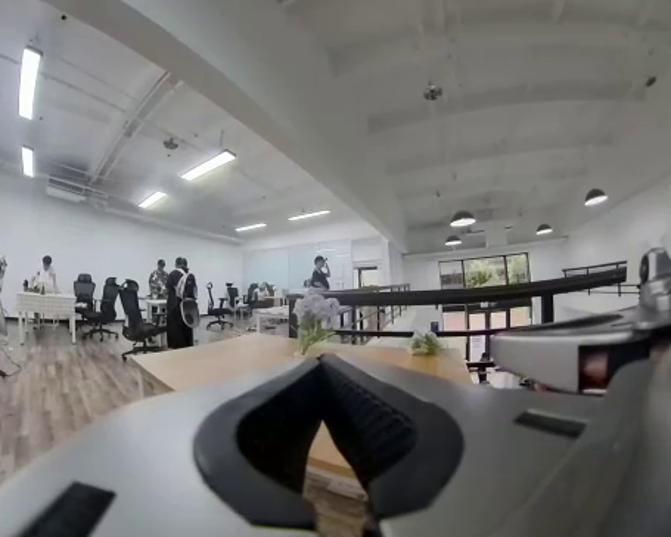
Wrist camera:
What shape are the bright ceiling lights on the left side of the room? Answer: Long, thin rectangles
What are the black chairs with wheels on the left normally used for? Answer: They are normally used for sitting at a desk while working.
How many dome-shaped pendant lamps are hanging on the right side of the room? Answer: Four
Looking at this photo, is the surface at (485, 193) or the flowers @ (314, 310) farther from where the picture was taken? Answer: the surface at (485, 193)
